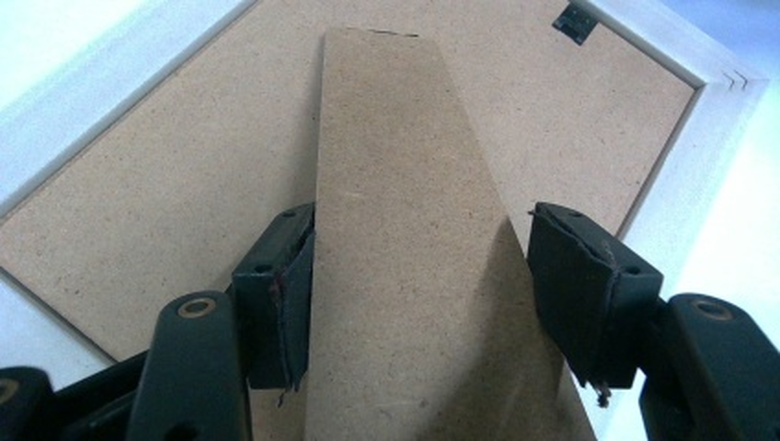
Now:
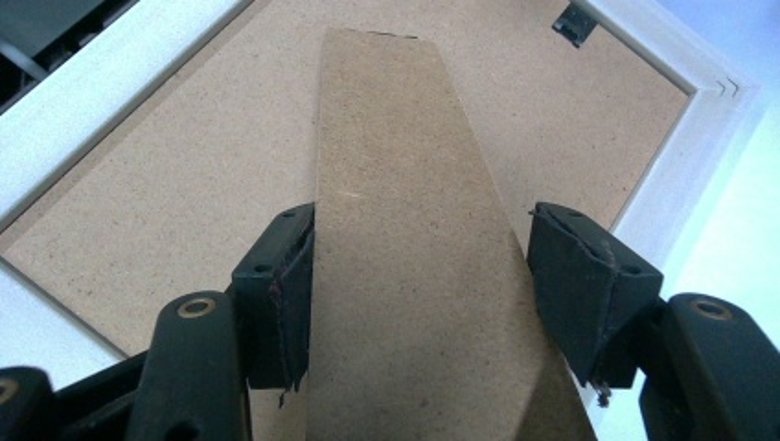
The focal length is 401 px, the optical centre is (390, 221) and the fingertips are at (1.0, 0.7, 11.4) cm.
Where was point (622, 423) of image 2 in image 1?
[623, 421]
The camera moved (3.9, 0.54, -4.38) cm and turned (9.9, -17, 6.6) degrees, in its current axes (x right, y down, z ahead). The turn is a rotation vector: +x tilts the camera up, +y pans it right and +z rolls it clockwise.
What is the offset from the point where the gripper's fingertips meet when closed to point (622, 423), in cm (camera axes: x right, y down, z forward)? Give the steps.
Match in image 1: (623, 421)
Lens distortion: small
Without the rotation = (623, 421) rotated by (-9.9, 17, -6.6) degrees = (914, 548)
Parallax in x = 914 - 622 = 292 px
Pixels from centre = 914 - 390 = 524 px
Depth = (focal length * move right - pixels from centre * move ahead) / parallax = (401 * 3.9 - 524 * (-4.38)) / 292 = (1563.9 - (-2295.12)) / 292 = 3859.02 / 292 = 13.2 cm
Right of the camera: about 7.8 cm
Down from the camera: about 6.8 cm
From the fingertips = (right, down, depth) - fingertips = (7.8, 6.8, 13.2) - (1.0, 0.7, 11.4) = (6.8, 6.1, 1.8) cm
Is that point where the fingertips would close? no
